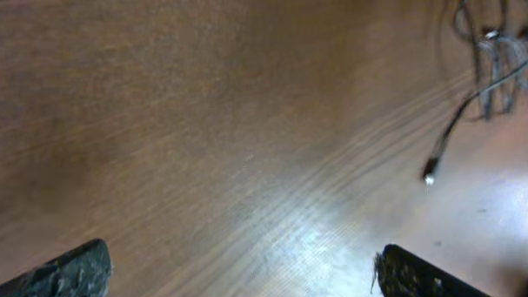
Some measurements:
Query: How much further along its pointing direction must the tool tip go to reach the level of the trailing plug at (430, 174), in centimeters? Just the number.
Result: 16.7
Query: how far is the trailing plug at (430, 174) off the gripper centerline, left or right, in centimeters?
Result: 17.5 to the right
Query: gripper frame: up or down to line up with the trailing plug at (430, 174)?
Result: down
